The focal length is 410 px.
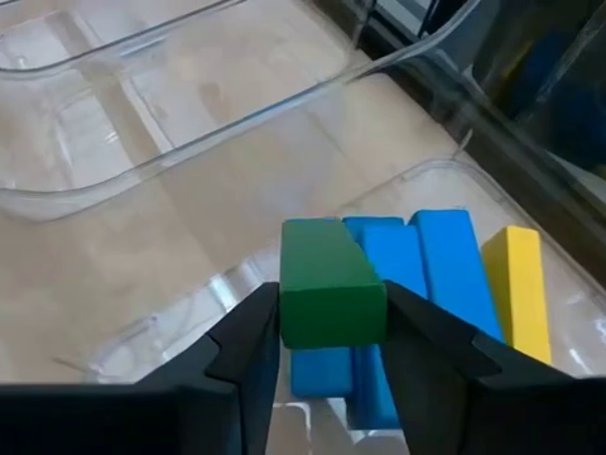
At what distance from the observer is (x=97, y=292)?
18.5cm

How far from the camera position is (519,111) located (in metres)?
0.218

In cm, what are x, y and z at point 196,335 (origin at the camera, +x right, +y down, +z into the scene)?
(-4.7, 4.8, 18.0)

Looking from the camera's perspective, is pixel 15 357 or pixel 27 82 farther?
pixel 27 82

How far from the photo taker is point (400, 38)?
0.259 metres

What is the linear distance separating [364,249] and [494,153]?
0.112 m

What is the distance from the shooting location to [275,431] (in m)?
0.165

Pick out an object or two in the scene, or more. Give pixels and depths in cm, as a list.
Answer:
- green block (330,297): 9.1 cm
- yellow block (518,291): 17.6 cm

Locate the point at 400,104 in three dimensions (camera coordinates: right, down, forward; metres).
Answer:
(0.060, -0.076, 0.255)

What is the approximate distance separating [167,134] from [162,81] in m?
0.042

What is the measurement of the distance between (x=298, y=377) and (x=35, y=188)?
16.3 cm

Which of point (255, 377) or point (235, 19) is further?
point (235, 19)

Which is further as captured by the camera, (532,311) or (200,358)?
(532,311)

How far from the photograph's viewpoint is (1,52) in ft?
0.804

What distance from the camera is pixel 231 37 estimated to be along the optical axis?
269 millimetres

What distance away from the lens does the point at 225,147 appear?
22.8cm

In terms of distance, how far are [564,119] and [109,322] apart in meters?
0.233

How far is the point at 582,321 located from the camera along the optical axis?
7.83 inches
